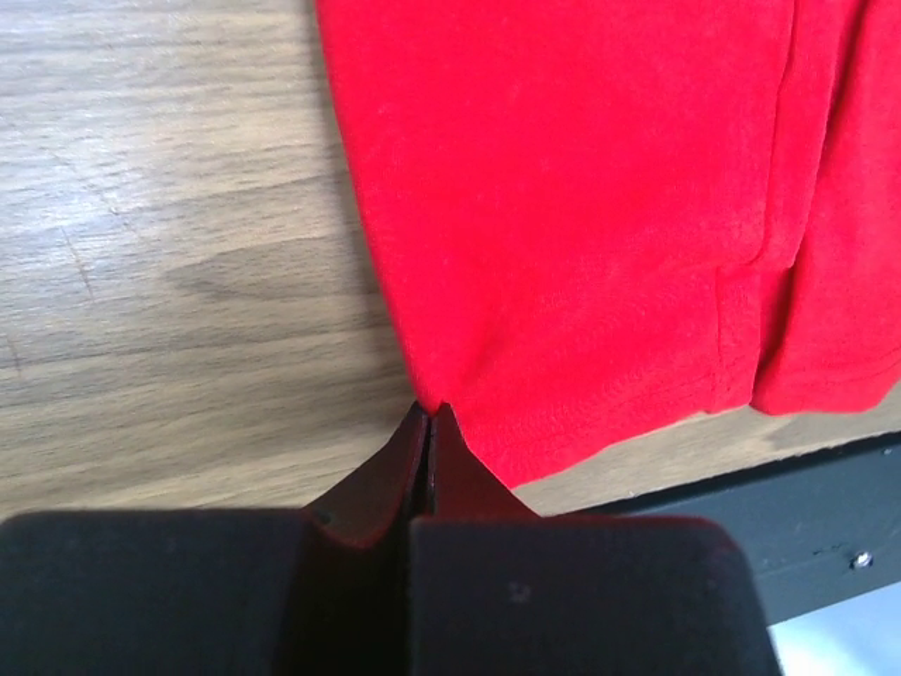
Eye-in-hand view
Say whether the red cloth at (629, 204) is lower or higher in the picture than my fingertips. higher
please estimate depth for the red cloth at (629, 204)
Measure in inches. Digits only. 5
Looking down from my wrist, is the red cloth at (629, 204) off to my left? no
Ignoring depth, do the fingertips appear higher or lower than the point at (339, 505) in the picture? higher
